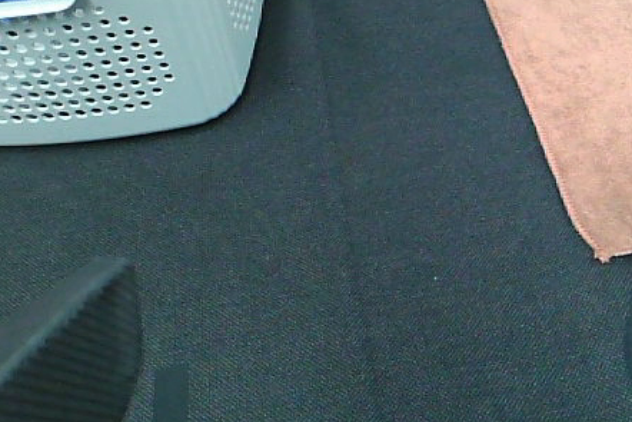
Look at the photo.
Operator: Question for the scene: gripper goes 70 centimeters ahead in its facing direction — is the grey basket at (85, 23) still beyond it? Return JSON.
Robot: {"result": false}
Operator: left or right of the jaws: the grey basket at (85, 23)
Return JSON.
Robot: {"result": "left"}
